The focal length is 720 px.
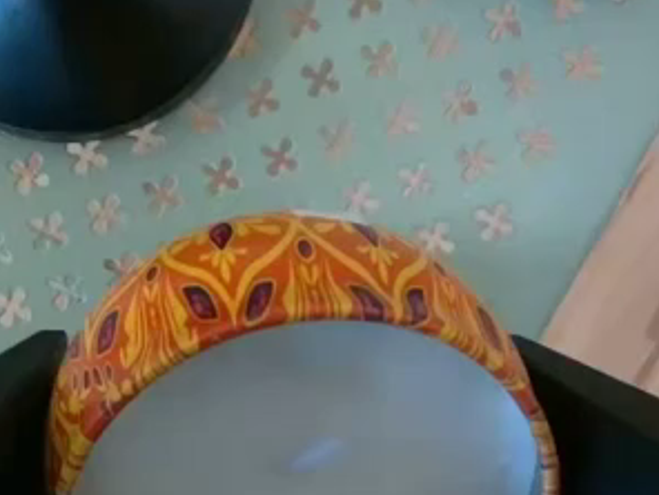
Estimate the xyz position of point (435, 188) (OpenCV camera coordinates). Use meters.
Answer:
(0.019, -0.011, 0.138)

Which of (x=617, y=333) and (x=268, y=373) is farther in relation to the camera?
(x=617, y=333)

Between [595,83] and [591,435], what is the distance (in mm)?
77

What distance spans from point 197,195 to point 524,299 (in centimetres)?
6.4

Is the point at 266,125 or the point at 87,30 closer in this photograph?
the point at 87,30

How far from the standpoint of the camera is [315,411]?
0.272ft

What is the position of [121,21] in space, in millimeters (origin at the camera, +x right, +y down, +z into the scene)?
(-34, -37, 115)

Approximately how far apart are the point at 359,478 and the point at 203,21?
0.08 meters

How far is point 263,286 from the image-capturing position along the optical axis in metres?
0.07

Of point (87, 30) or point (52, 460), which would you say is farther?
point (87, 30)

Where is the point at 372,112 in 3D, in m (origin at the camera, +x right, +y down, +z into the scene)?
(0.007, -0.025, 0.136)

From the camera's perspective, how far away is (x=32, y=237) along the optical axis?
0.13m

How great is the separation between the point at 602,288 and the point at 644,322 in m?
0.02

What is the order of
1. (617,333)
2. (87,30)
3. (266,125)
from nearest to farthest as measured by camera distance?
(87,30), (266,125), (617,333)

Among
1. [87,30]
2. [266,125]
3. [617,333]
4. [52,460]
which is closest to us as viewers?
[52,460]

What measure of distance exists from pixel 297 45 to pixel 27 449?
0.279 ft

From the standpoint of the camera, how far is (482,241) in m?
0.14

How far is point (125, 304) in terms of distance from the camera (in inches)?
3.08

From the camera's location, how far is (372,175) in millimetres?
137

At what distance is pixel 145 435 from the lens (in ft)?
0.26

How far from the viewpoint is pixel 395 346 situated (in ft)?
0.26

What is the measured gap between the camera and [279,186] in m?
0.14

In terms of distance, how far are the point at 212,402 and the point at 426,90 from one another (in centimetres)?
7.9
